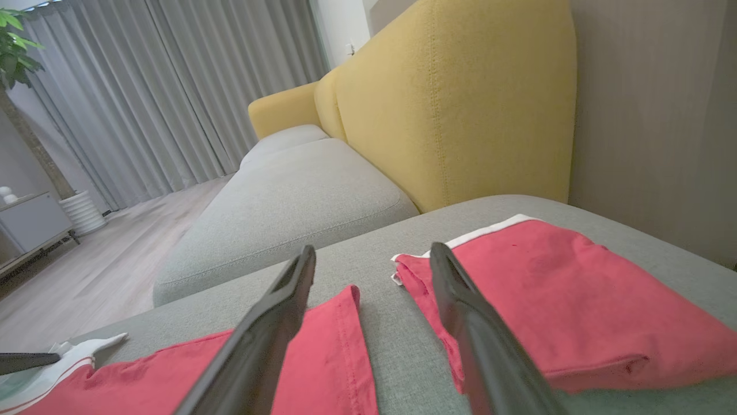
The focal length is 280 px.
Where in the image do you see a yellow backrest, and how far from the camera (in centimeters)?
(448, 104), 46.2 centimeters

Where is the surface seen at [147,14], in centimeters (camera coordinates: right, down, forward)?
(-216.5, -211.1, 263.1)

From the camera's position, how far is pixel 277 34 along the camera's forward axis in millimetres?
2962

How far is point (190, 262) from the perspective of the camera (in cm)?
53.4

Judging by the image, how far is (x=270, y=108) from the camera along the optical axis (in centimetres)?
249.5

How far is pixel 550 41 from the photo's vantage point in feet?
1.465

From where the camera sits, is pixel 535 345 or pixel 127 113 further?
pixel 127 113

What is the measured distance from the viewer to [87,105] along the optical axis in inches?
109.36

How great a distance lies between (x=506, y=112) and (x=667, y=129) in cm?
23.1

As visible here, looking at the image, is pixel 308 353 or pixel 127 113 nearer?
pixel 308 353

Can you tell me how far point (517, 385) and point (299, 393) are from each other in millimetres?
167

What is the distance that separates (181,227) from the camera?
6.405 feet

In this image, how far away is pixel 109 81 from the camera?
9.035 ft

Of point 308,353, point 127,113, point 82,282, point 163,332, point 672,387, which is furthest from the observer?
point 127,113

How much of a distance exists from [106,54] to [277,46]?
1674 mm

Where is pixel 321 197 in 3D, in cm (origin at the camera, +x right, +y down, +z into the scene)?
(-10.3, -7.0, 61.2)

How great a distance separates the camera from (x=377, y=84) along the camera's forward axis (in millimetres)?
677

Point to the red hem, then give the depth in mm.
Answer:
(358,357), 196 mm

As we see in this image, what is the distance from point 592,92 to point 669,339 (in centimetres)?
51.3
